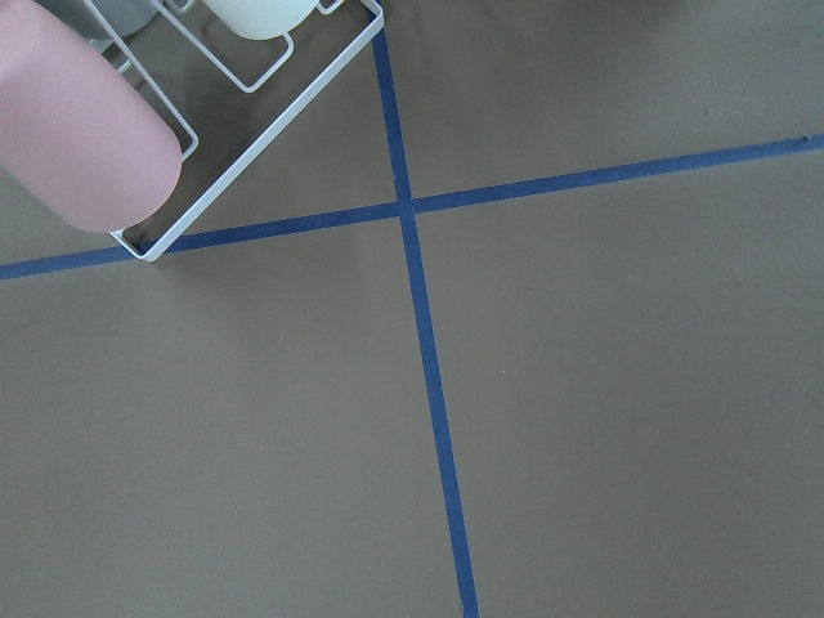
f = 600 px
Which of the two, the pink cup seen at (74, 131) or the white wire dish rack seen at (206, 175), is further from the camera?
The white wire dish rack.
